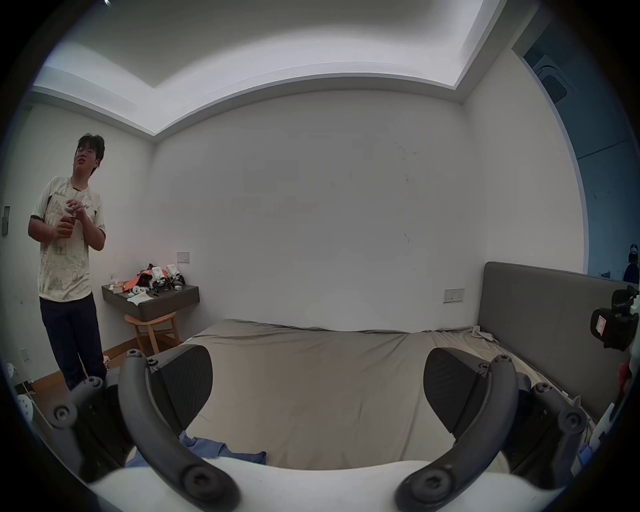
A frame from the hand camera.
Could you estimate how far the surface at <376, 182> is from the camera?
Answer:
1.154 m
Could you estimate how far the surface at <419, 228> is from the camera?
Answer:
1.132 m
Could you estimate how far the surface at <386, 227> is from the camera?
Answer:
1.165 m
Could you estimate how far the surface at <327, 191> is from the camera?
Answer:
1.204 m
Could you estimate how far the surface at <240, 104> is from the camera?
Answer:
1.225 m
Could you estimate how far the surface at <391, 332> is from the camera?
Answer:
1.180 m
